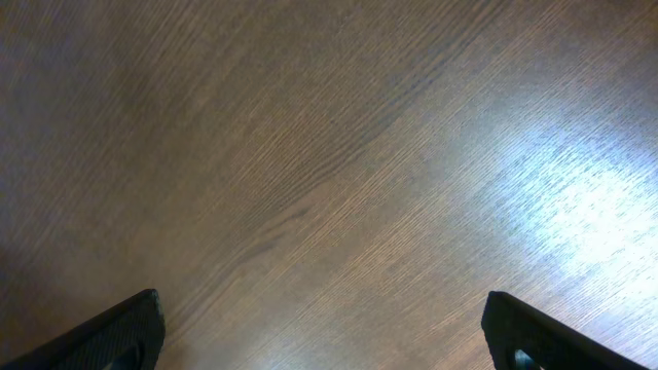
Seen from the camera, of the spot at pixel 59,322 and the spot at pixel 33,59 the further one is the spot at pixel 59,322.
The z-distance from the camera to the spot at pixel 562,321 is 33.3 centimetres.
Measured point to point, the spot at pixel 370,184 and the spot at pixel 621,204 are 22.5 centimetres apart.
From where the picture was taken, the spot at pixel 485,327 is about 9.5 centimetres away.
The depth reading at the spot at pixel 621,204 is 29.7 centimetres.
